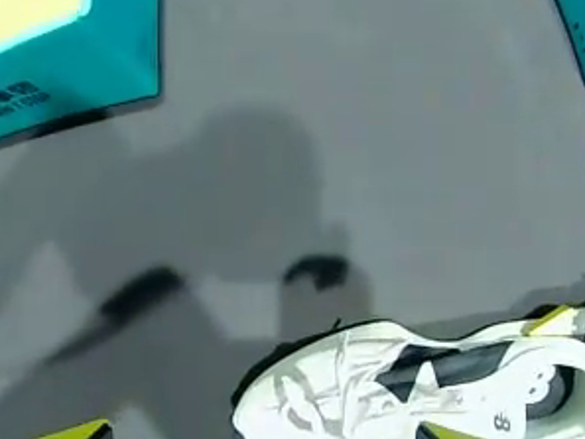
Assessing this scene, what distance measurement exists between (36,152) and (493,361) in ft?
1.38

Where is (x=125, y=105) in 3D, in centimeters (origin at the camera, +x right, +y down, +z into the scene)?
(-14.7, -10.6, 34.3)

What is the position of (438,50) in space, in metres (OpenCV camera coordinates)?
(0.129, -0.155, 0.337)

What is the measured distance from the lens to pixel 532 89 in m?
0.33

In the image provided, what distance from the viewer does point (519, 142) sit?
327mm

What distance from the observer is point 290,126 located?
1.100 ft

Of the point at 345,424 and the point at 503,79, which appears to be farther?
the point at 503,79

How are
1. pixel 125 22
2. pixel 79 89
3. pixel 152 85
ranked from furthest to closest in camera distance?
pixel 152 85 → pixel 79 89 → pixel 125 22

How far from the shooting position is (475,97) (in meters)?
0.33

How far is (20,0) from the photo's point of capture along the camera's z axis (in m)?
0.36

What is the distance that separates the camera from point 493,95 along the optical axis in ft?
1.09

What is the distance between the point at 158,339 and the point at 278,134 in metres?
0.20

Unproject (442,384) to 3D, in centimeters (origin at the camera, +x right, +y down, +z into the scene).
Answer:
(9.6, 10.2, 23.8)

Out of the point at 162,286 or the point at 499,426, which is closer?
the point at 499,426

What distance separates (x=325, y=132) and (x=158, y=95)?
148 mm

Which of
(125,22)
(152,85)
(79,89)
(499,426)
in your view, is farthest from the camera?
(152,85)

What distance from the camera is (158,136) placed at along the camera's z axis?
0.34 metres

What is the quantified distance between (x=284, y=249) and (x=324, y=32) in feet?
0.63

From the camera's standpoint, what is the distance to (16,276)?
33.5cm

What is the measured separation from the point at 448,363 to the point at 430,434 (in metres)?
0.18

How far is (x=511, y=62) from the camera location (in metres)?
0.33

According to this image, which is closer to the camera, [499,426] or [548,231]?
[499,426]

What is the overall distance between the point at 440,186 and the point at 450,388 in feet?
0.54
